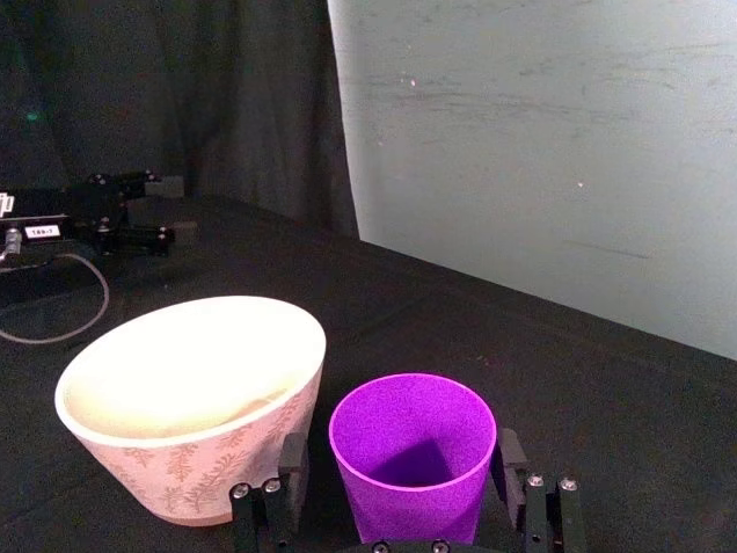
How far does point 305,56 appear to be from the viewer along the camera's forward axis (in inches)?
33.75

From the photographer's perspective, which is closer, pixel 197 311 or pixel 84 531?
pixel 84 531

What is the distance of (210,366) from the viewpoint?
30.1cm

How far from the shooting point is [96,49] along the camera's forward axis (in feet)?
2.329

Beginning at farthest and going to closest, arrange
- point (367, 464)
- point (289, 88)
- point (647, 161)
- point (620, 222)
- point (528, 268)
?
point (289, 88) → point (528, 268) → point (620, 222) → point (647, 161) → point (367, 464)

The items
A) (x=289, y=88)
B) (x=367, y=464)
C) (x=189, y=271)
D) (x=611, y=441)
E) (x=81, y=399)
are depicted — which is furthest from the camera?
(x=289, y=88)

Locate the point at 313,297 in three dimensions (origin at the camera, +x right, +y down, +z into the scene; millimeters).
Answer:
(-56, 21, 467)

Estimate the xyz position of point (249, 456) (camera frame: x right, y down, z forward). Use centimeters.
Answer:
(-5.3, 8.0, 20.2)

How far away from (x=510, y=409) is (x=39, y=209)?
383 millimetres

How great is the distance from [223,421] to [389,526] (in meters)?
0.180

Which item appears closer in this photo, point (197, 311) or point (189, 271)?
point (197, 311)

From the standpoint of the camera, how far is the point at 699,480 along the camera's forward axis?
0.254 meters

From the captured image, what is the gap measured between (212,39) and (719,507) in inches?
36.09

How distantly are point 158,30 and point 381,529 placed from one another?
85.7 cm

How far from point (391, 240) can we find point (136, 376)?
0.769m

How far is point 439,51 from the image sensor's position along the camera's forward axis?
763 millimetres

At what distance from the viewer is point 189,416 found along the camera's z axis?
28.9 centimetres

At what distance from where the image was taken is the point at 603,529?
0.772 ft

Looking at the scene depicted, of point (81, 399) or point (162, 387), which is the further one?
point (162, 387)

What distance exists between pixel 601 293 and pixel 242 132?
2.339 feet

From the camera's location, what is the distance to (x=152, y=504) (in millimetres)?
214

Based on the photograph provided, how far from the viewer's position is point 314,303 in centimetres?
45.7

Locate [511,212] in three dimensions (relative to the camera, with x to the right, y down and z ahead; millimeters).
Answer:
(240, -107, 764)
